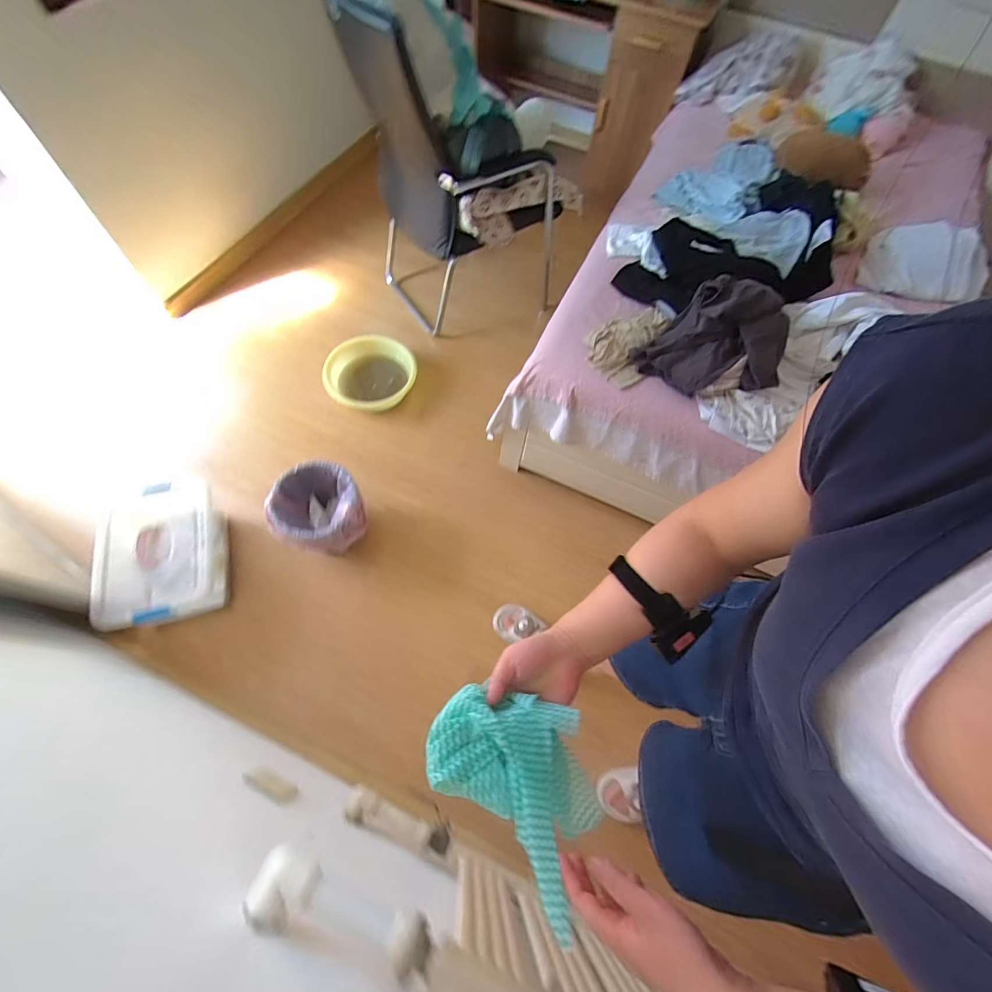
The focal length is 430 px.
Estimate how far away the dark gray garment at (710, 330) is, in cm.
105.2
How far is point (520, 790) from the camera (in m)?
0.366
